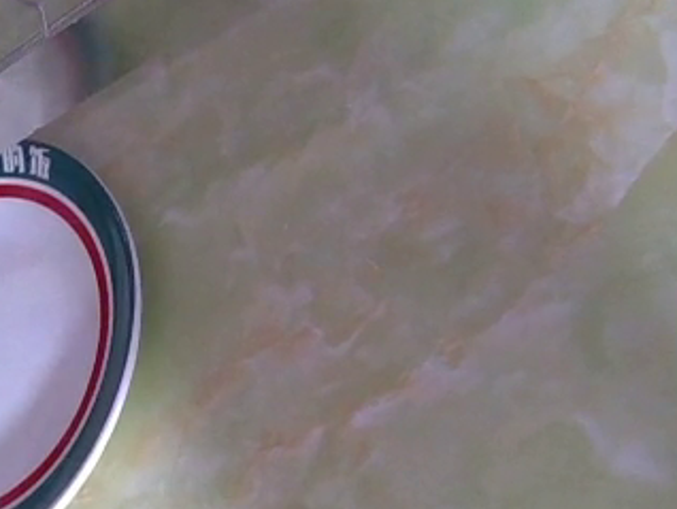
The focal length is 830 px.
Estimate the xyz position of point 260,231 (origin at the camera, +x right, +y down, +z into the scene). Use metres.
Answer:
(-0.027, -0.007, 0.286)

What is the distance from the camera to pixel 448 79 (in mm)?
269

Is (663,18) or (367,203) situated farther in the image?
(367,203)

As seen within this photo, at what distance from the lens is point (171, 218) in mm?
306

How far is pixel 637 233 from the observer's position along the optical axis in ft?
0.753

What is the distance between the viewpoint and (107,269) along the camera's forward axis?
29.7 centimetres

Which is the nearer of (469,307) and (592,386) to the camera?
(592,386)

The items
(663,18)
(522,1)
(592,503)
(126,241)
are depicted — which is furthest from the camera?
(126,241)

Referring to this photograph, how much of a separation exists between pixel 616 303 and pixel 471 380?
4.4 cm

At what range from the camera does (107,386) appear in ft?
0.912

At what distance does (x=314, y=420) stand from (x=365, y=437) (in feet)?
0.061

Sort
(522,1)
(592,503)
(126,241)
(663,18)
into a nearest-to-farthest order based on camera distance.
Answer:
1. (592,503)
2. (663,18)
3. (522,1)
4. (126,241)

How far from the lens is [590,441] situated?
8.63 inches

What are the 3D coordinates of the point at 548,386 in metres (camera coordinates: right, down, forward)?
(0.057, 0.036, 0.228)

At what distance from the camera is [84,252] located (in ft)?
1.030

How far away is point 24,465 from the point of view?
29.7 centimetres

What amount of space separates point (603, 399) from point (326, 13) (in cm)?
16.1

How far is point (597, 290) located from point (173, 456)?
0.482 ft

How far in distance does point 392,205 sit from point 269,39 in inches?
3.37

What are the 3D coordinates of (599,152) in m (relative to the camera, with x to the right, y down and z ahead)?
(0.072, -0.028, 0.241)

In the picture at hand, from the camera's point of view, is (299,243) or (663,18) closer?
(663,18)

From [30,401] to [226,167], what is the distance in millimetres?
118

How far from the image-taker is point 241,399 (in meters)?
0.271
